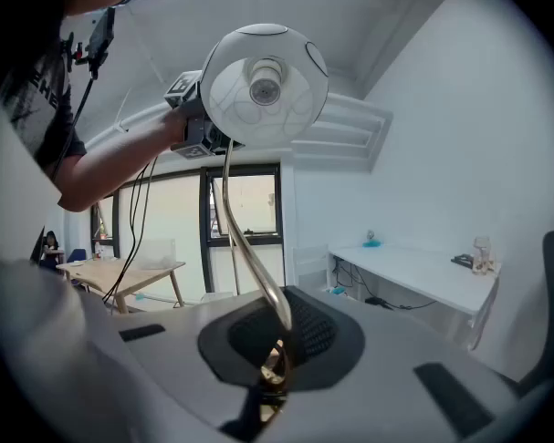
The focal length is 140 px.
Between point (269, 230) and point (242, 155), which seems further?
point (269, 230)

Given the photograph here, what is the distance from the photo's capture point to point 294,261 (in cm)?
105.7

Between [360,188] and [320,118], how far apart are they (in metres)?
0.801

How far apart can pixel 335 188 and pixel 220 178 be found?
132.7 centimetres

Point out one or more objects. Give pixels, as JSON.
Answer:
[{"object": "shade", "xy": [263, 83]}, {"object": "thin curved gold stem", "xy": [247, 260]}]

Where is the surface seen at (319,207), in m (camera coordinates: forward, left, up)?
(1.280, -0.411, 0.137)

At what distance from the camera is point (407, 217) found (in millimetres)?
880

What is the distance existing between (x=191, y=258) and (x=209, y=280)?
33.6cm

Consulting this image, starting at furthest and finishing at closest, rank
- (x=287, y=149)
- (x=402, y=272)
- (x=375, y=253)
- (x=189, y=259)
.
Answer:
(x=189, y=259) → (x=287, y=149) → (x=375, y=253) → (x=402, y=272)

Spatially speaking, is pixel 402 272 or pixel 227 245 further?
pixel 227 245

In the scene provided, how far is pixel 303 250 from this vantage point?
1128 millimetres

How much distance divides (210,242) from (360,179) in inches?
70.47

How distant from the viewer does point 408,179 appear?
831 mm

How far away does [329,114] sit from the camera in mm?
995

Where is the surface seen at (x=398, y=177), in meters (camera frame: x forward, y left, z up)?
(0.936, -1.067, 0.396)

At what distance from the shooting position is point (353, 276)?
1136 mm

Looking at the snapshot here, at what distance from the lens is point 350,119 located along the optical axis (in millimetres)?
1031

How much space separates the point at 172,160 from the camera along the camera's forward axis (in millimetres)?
1348
